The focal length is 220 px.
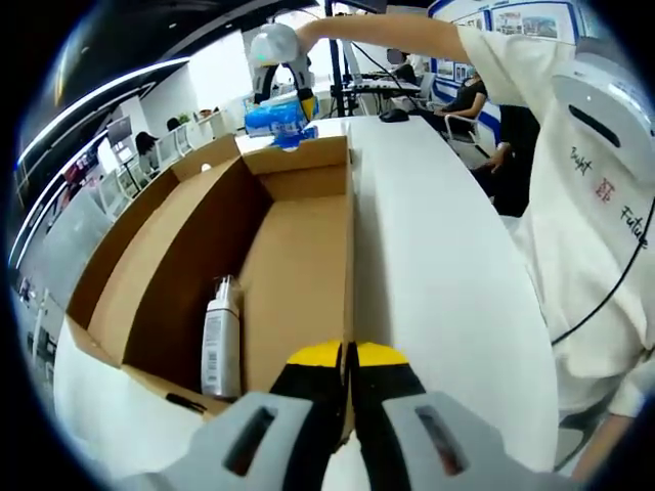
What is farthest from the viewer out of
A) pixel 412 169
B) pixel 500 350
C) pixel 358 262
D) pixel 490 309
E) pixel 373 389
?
pixel 412 169

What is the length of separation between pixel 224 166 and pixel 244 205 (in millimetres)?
72

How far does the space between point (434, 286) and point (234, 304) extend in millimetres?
193

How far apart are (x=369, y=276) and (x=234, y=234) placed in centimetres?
16.7

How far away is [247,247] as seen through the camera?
0.839ft

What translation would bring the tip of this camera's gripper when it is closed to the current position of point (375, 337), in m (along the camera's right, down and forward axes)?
(0.030, 0.024, 0.047)

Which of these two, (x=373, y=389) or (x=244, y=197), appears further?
(x=244, y=197)

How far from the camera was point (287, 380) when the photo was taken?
6.8cm

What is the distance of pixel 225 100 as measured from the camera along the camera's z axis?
3341mm

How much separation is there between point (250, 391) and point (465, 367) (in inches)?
7.09

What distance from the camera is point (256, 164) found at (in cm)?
26.7

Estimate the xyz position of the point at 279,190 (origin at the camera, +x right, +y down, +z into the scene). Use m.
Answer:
(-0.093, -0.087, 0.304)

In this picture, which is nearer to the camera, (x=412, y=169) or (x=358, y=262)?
(x=358, y=262)

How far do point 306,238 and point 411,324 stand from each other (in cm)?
15.2

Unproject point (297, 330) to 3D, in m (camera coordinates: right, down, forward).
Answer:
(-0.040, 0.072, 0.177)

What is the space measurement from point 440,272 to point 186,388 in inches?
10.64

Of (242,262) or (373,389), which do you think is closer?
(373,389)

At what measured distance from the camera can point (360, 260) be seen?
0.230m

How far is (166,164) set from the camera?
180.0cm

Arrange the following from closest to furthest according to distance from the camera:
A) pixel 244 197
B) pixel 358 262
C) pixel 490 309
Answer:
pixel 490 309, pixel 358 262, pixel 244 197

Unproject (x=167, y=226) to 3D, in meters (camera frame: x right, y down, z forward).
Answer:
(-0.184, -0.024, 0.170)

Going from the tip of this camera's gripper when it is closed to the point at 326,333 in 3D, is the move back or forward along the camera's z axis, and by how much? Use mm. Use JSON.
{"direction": "forward", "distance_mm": 48}

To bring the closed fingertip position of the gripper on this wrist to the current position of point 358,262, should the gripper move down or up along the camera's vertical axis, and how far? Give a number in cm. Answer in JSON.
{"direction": "up", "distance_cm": 3.7}

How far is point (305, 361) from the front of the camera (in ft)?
0.266

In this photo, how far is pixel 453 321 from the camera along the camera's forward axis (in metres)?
0.169

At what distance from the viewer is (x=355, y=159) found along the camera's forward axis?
39.9 centimetres

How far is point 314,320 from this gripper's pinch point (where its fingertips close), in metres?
0.063
